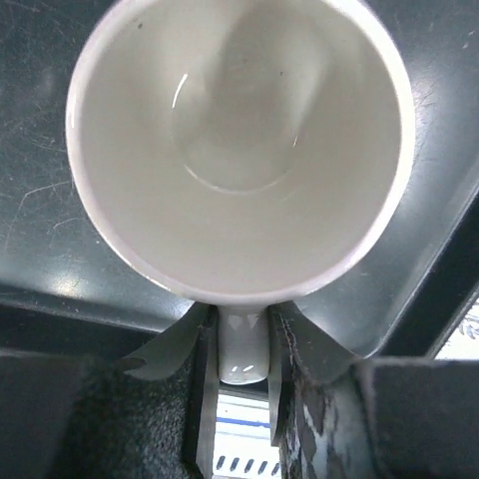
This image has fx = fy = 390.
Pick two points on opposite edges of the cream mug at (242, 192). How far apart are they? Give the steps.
Physical size: about 7.7 cm
Opposite edges: (78, 192), (402, 192)
Size in the image = 402 - 78 = 324 px
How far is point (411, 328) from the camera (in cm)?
22.4
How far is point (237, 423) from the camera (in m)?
0.27
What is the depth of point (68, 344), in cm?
21.0
